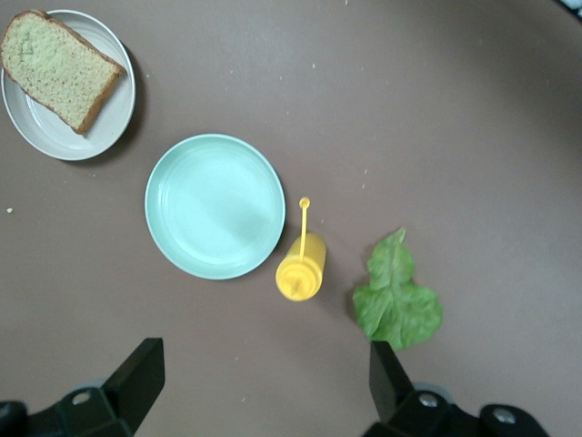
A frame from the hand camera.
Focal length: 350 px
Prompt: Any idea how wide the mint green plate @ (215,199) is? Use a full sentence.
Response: To fit around the mint green plate @ (215,199), the fingers should spread 19.8 centimeters.

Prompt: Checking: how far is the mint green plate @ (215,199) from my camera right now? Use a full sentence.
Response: The range from the camera to the mint green plate @ (215,199) is 49.7 centimeters.

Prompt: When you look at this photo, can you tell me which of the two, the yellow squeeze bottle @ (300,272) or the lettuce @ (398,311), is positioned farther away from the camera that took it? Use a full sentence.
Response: When the yellow squeeze bottle @ (300,272) and the lettuce @ (398,311) are compared by camera distance, the farther is the lettuce.

